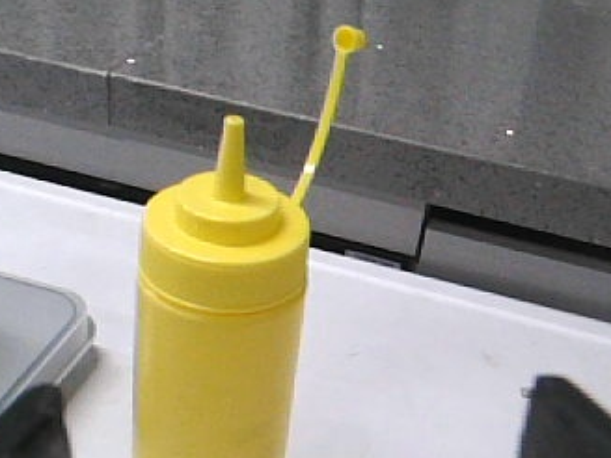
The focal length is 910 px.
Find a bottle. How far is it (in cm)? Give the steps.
Pixel: (222, 252)
Edges: (138, 286), (302, 316)
Size in pixels = √((302 − 138)² + (316 − 286)²) = 167 px
Actual size ≈ 6.0 cm
Distance from the camera = focal length × actual size ÷ size in pixels = 910 × 6.0 ÷ 167 = 32.7 cm
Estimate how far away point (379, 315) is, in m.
0.57
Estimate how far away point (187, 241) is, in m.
0.31
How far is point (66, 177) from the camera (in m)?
0.68
